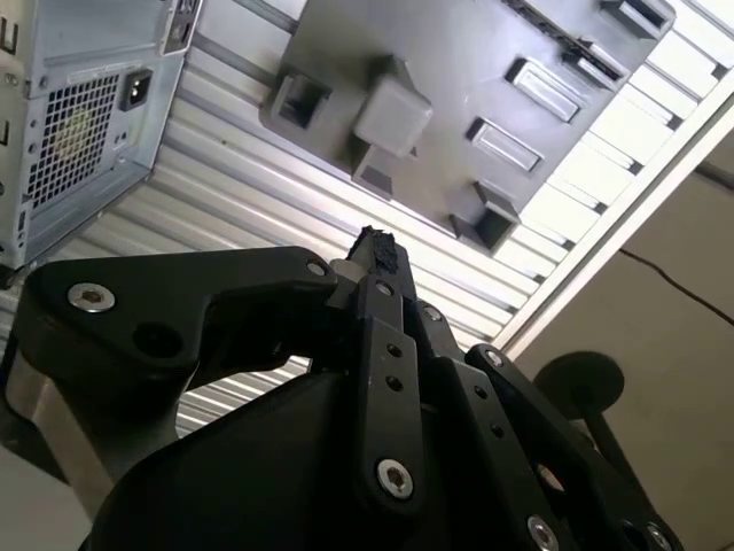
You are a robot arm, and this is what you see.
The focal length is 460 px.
<question>For my depth test, please say which of the spot at (x=471, y=227) and the spot at (x=660, y=30) is the farther object.</question>
<answer>As for the spot at (x=471, y=227) and the spot at (x=660, y=30), the farther away is the spot at (x=471, y=227).</answer>
<question>How far does the spot at (x=428, y=175) lie from the point of view of this shot? No need to be exact.</question>
<answer>The camera is separated from the spot at (x=428, y=175) by 36 cm.</answer>
<question>Is the spot at (x=680, y=23) in front of the spot at (x=371, y=439), as seen from the camera?</question>
<answer>No</answer>
<question>what is distance of the holder plate located at (x=459, y=80) to the camera
No need to be exact.</question>
<answer>The holder plate located at (x=459, y=80) sits 32 cm from the camera.</answer>
<question>For my depth test, please say which of the spot at (x=726, y=163) and the spot at (x=252, y=471) is the farther object.</question>
<answer>From the camera's viewpoint, the farther of the spot at (x=726, y=163) and the spot at (x=252, y=471) is the spot at (x=726, y=163).</answer>
